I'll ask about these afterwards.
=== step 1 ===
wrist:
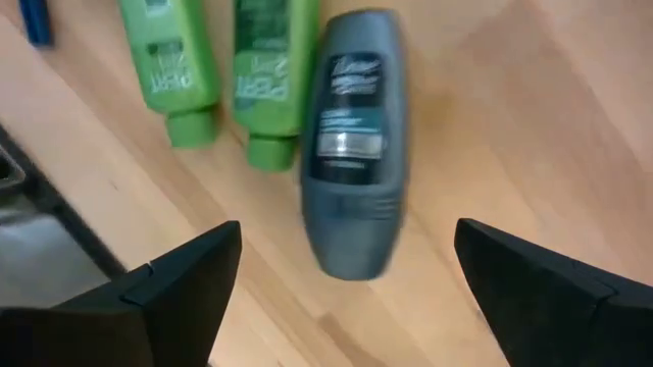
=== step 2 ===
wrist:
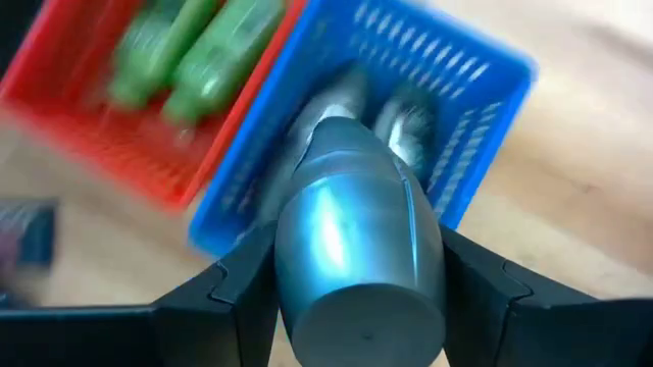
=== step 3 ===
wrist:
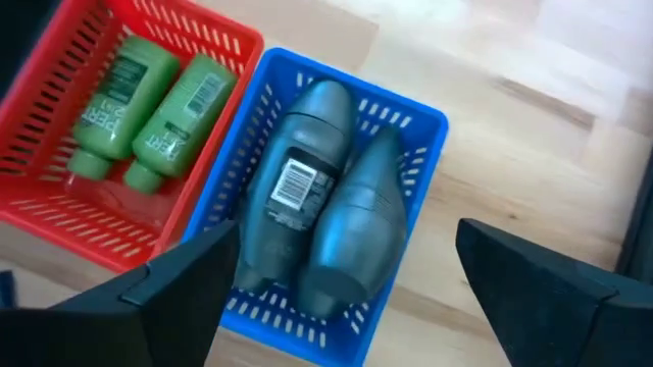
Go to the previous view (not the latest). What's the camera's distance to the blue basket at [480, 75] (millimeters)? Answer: about 171 millimetres
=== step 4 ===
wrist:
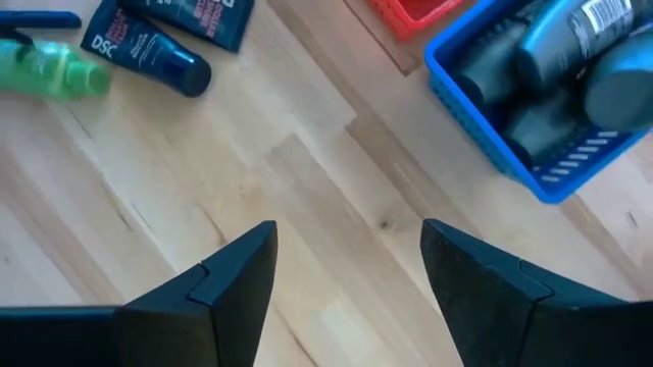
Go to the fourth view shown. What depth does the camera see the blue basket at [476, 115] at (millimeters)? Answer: about 182 millimetres
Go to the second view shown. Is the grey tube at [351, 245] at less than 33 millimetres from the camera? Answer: no
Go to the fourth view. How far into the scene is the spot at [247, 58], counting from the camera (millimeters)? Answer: about 243 millimetres
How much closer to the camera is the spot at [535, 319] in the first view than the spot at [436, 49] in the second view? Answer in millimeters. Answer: 92 millimetres
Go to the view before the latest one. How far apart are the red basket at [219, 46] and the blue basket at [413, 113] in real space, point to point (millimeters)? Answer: about 127 millimetres
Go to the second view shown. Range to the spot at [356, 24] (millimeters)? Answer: about 178 millimetres
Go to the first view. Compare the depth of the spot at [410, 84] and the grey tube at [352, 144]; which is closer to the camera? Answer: the grey tube at [352, 144]
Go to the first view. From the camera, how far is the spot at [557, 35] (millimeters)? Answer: about 130 millimetres
